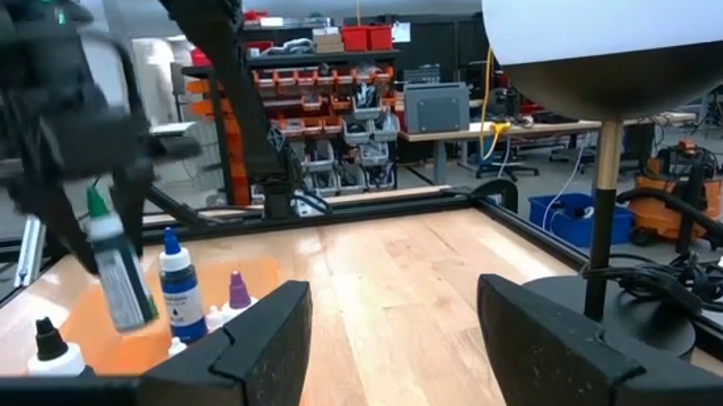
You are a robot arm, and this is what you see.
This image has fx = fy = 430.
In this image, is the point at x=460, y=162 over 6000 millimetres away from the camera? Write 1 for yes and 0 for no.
0

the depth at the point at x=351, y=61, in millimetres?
About 2245 millimetres.

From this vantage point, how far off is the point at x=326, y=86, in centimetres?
About 223.5 centimetres.

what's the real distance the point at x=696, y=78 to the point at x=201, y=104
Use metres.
About 2.552 metres.

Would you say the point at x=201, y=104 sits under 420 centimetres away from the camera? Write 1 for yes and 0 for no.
1

